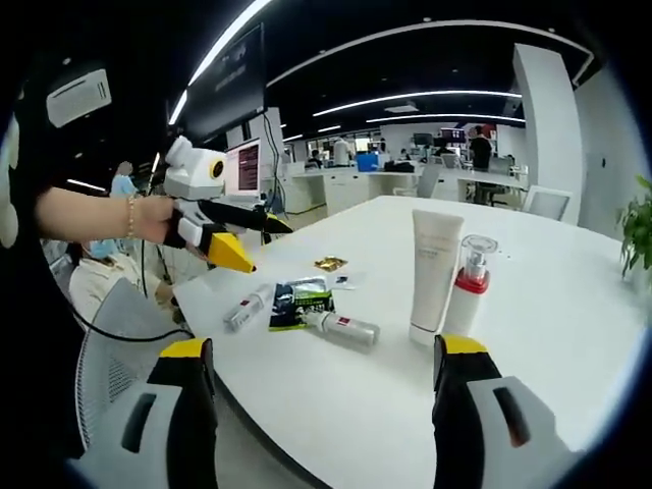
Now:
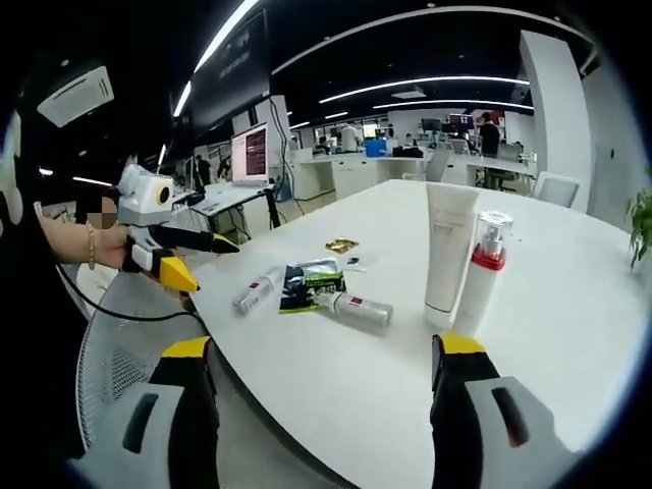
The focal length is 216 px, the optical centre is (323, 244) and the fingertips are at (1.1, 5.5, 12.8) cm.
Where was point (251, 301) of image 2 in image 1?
[241, 317]
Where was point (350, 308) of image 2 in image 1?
[338, 327]
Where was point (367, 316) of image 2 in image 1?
[354, 335]
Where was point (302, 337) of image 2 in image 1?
[290, 354]
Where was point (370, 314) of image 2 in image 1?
[357, 333]
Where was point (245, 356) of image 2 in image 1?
[236, 369]
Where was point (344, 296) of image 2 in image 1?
[332, 316]
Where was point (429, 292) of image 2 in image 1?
[414, 314]
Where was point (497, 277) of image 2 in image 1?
[480, 300]
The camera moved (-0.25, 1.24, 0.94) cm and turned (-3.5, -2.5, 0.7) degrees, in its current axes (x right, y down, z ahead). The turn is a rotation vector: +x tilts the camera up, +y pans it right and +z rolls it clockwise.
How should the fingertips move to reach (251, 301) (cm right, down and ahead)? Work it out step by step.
Match in image 1: (241, 317)
Lens distortion: small
Without the rotation = (241, 317) rotated by (3.5, 2.5, -0.7) degrees = (254, 302)
Shift in x = 254 - 251 = 3 px, too small to triangulate
Estimated depth: about 35.5 cm
Right of the camera: about -12.6 cm
Down from the camera: about 9.9 cm
Offset = (right, down, depth) - fingertips = (-12.6, 9.9, 35.5) - (1.1, 5.5, 12.8) = (-13.7, 4.4, 22.7) cm
Between the fingers? no
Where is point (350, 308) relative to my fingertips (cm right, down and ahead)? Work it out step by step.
Match in image 1: (338, 327)
Lens distortion: small
Without the rotation = (338, 327) rotated by (3.5, 2.5, -0.7) degrees = (348, 312)
Shift in y = 312 - 308 = 4 px, too small to triangulate
Estimated depth: about 29.4 cm
Right of the camera: about 3.9 cm
Down from the camera: about 9.0 cm
Offset = (right, down, depth) - fingertips = (3.9, 9.0, 29.4) - (1.1, 5.5, 12.8) = (2.8, 3.5, 16.6) cm
Between the fingers? no
